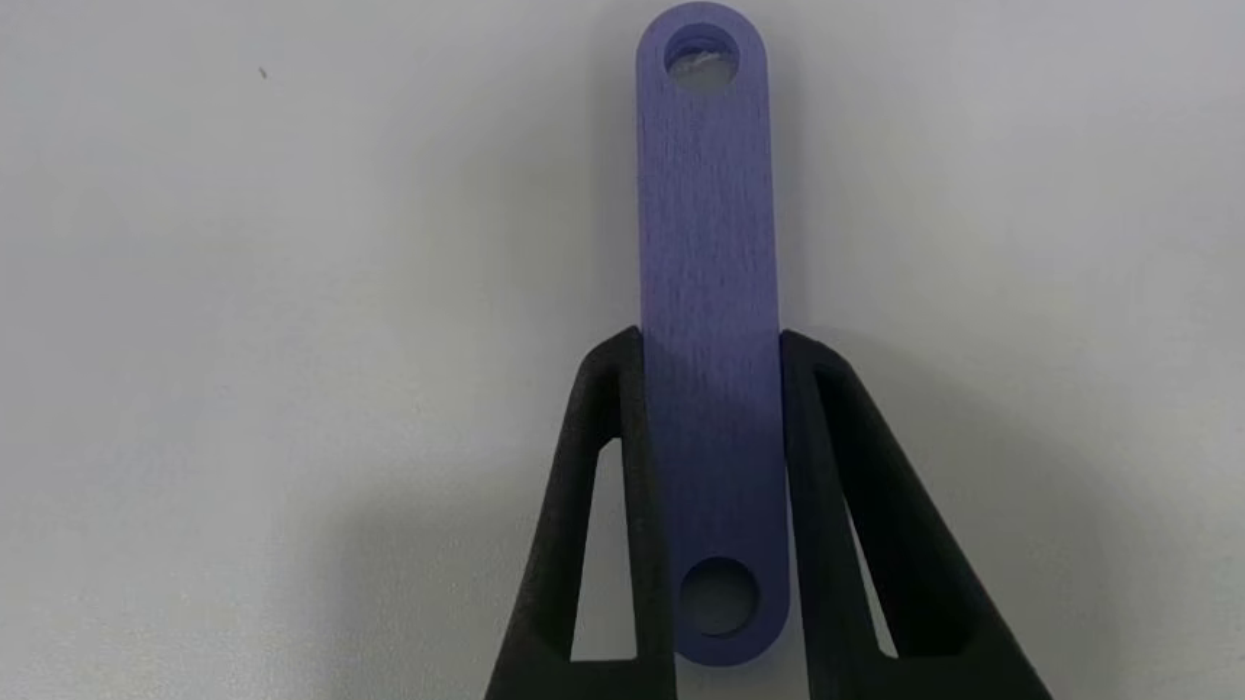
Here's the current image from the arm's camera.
<question>What would a ruler say the purple strip is, lengthwise?
[A] 5.6 centimeters [B] 8.3 centimeters [C] 12.2 centimeters</question>
<answer>[B]</answer>
<question>The purple strip — depth?
[A] 52.0 centimeters [B] 109.8 centimeters [C] 11.6 centimeters [D] 24.6 centimeters</question>
<answer>[C]</answer>
<question>Please work out how wide the purple strip is.
[A] 3.3 centimeters [B] 1.6 centimeters</question>
<answer>[B]</answer>
